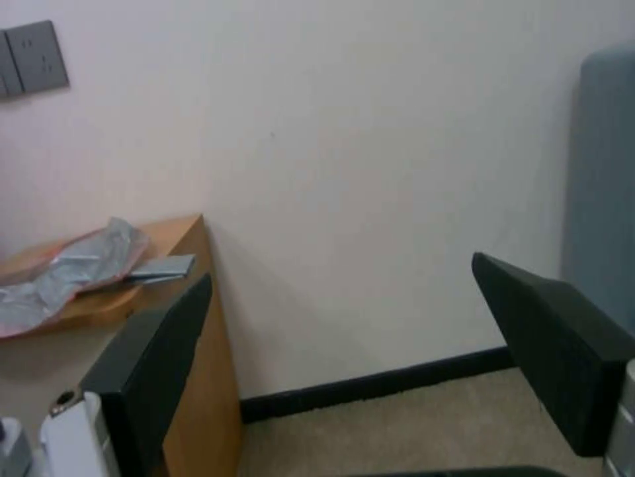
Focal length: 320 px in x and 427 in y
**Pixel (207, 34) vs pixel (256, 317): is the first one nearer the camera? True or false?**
true

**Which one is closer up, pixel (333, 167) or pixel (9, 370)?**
Pixel (9, 370) sits closer.

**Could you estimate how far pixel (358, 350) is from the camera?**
Depth: 82.7 centimetres.

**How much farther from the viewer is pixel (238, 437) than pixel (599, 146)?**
Depth difference is 13.9 centimetres.

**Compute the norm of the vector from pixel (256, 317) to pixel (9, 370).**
Looks like 45.1 centimetres.

